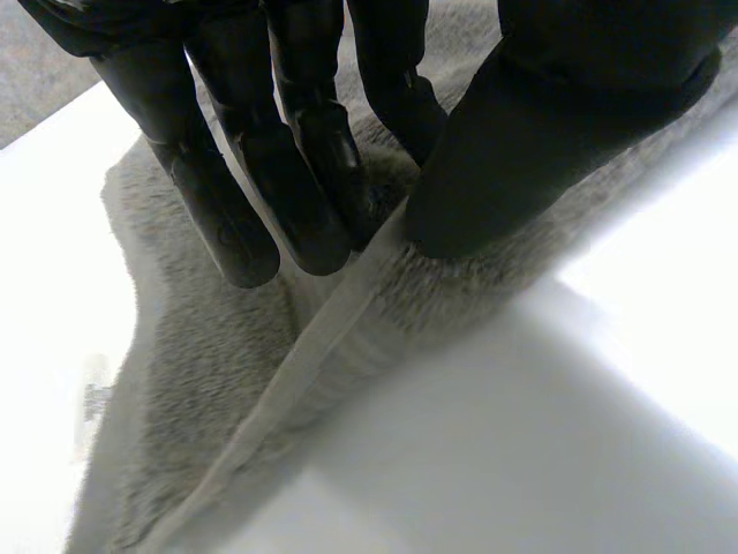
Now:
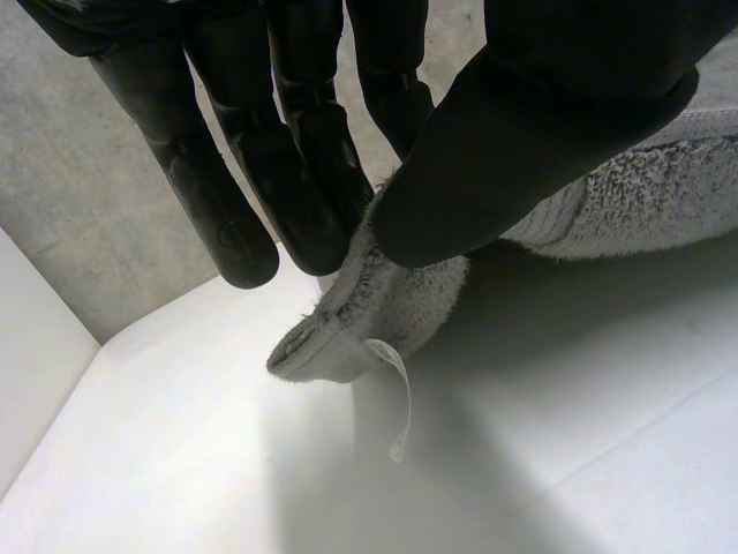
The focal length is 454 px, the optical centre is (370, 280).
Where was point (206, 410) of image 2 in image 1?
out of view
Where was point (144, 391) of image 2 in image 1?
out of view
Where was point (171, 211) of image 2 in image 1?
out of view
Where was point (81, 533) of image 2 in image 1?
out of view
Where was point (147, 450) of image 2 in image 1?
out of view
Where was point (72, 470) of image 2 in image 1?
out of view
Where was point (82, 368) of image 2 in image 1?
out of view
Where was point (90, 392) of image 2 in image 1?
out of view
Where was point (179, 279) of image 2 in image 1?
out of view
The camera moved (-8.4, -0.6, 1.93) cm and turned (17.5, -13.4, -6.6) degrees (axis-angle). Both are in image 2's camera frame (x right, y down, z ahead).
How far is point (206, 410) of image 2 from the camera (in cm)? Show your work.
Same point in image 1: out of view, so can't triangulate
Depth by eye ≈ 31.2 cm
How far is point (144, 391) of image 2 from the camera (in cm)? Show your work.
Same point in image 1: out of view, so can't triangulate
Depth by eye ≈ 39.2 cm
